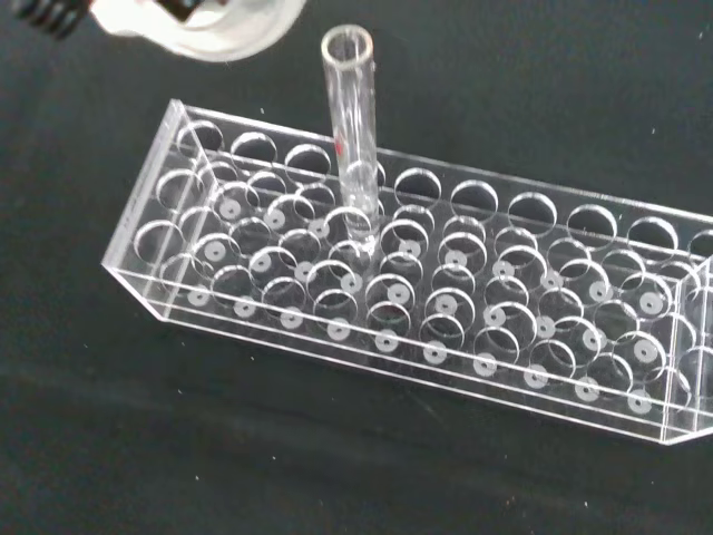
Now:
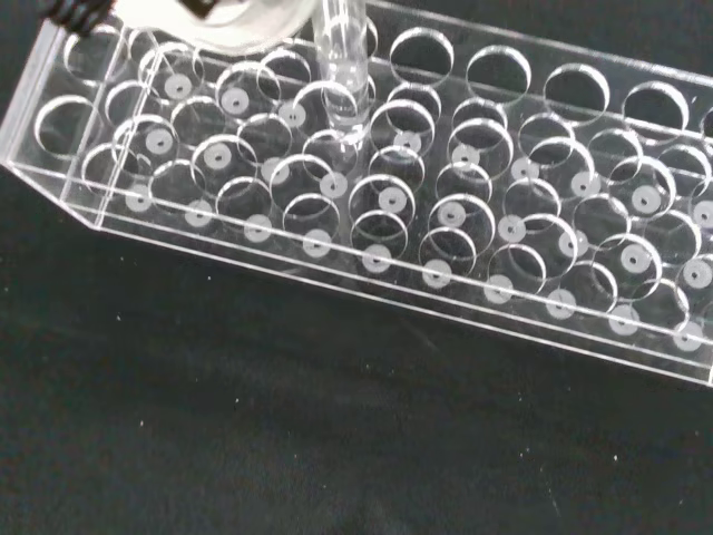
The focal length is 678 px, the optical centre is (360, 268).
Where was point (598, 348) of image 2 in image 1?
[570, 411]
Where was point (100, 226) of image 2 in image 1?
[167, 317]
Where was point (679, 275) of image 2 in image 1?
[628, 352]
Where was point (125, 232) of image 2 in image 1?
[186, 322]
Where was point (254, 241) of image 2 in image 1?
[289, 328]
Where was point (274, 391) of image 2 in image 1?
[304, 450]
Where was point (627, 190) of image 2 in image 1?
[583, 284]
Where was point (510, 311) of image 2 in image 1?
[496, 381]
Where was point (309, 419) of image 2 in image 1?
[332, 473]
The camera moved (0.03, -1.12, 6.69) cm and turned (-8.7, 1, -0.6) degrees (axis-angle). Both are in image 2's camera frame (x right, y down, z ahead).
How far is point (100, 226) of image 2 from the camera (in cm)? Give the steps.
Match in image 1: (167, 317)
Lens distortion: small
With the camera's turn undone = (167, 317) rotated by (8.7, -1, 0.6) degrees = (154, 212)
Parallax in x = 154 − 100 = 54 px
Pixels from centre = 154 − 360 = -206 px
Depth = (focal length × move right − pixels from centre × move ahead) ÷ parallax = (678 × 0.03 − (-206) × 6.69) ÷ 54 = (20.34 − (-1378.14)) ÷ 54 = 1398.48 ÷ 54 = 25.9 cm
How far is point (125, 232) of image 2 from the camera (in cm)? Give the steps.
Match in image 1: (186, 322)
Lens distortion: small
With the camera's turn undone = (186, 322) rotated by (8.7, -1, 0.6) degrees = (173, 217)
Parallax in x = 173 − 125 = 48 px
Pixels from centre = 173 − 360 = -187 px
Depth = (focal length × move right − pixels from centre × move ahead) ÷ parallax = (678 × 0.03 − (-187) × 6.69) ÷ 48 = (20.34 − (-1251.03)) ÷ 48 = 1271.37 ÷ 48 = 26.5 cm
